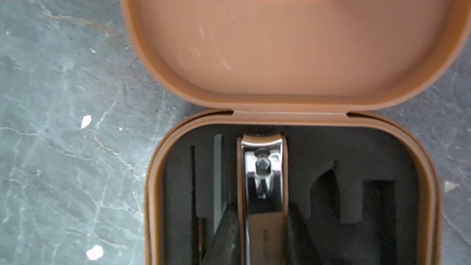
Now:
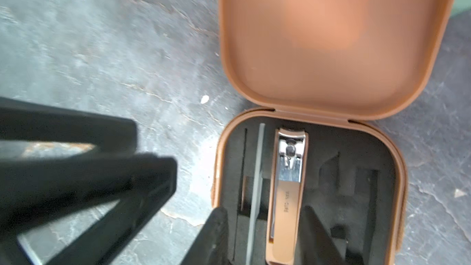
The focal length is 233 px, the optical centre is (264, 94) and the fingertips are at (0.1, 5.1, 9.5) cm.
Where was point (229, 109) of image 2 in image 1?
[124, 130]
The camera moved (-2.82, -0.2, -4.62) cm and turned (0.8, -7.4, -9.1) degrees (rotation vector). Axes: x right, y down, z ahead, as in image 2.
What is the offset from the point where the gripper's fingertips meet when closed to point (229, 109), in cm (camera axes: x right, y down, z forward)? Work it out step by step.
In image 1: (124, 130)
Lens distortion: small
With the camera's turn undone = (124, 130) rotated by (-0.8, 7.4, 9.1) degrees = (158, 112)
Shift in x = 158 - 229 = -71 px
Pixels from centre = 158 - 264 = -106 px
Depth = (focal length · move right - pixels from centre · move ahead) / shift = (233 · (-2.82) - (-106) · (-4.62)) / (-71) = (-657.06 - 489.72) / (-71) = -1146.78 / (-71) = 16.2 cm
Right of the camera = (x - centre x) · depth / focal length = (229 - 264) · 16.2 / 233 = -2.4 cm
Down from the camera = (y - centre y) · depth / focal length = (109 - 94) · 16.2 / 233 = 1.0 cm
From the fingertips = (right, down, depth) - fingertips = (-2.4, 1.0, 16.2) - (0.1, 5.1, 9.5) = (-2.5, -4.1, 6.7) cm
Is that point where the fingertips would close? no
